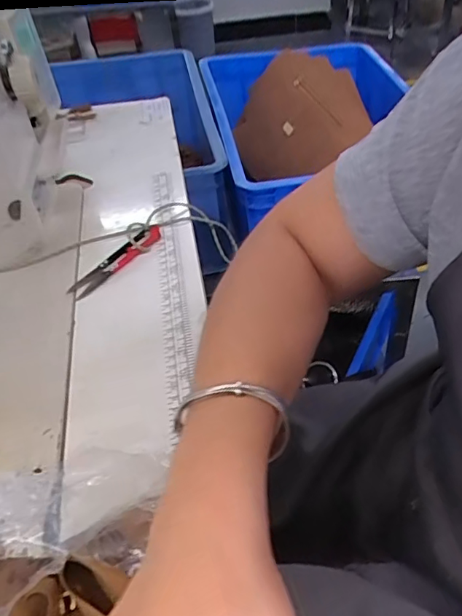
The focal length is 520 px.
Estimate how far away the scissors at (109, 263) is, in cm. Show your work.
Opposite edges: (75, 292), (159, 227)
Physical size parallel to the image plane ~ 10.2 cm
Size in pixels = sqrt((159 - 75)**2 + (292 - 227)**2) = 106 px
Distance from the camera = focal length * physical size / size in pixels = 520 * 10.2 / 106 = 50.0 cm
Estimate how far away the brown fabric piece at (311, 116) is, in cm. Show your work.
Opposite edges: (235, 126), (372, 125)
Physical size parallel to the image plane ~ 25.4 cm
Size in pixels = sqrt((372 - 235)**2 + (126 - 125)**2) = 137 px
Distance from the camera = focal length * physical size / size in pixels = 520 * 25.4 / 137 = 96.4 cm
